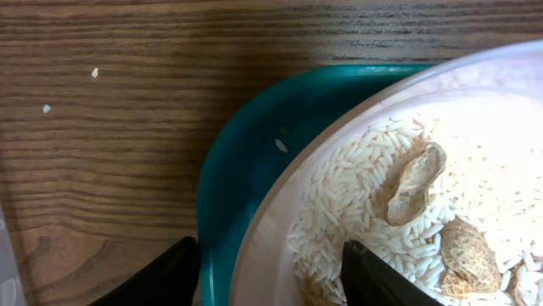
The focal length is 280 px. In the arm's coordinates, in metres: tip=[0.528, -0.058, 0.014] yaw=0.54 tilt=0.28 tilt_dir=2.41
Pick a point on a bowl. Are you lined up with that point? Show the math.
Bowl: pixel (467, 89)
Spot straight below the gripper: (270, 251)
Gap right in the picture ≈ 0.057 m
Gap up in the picture ≈ 0.056 m
Picture right, in the arm's axes = (cos(yaw), sin(yaw)) = (cos(0.54), sin(0.54)) = (0.858, 0.514)
Picture up, in the arm's axes = (-sin(yaw), cos(yaw)) = (-0.514, 0.858)
Move = gap right · picture right + gap up · picture up = 0.057 · (0.858, 0.514) + 0.056 · (-0.514, 0.858) = (0.020, 0.077) m
Goal = tip + move = (0.528, -0.058) + (0.020, 0.077) = (0.548, 0.019) m
Length of the move = √(0.020² + 0.077²) = 0.080 m
Lined up (within 0.02 m)? 0.080 ≥ 0.02, so no
